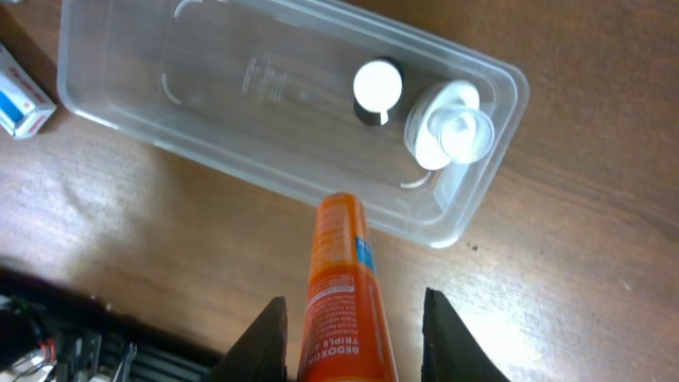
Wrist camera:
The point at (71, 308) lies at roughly forty-two centimetres from the camera.
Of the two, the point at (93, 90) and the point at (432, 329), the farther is the point at (93, 90).
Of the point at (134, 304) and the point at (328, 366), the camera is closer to the point at (328, 366).
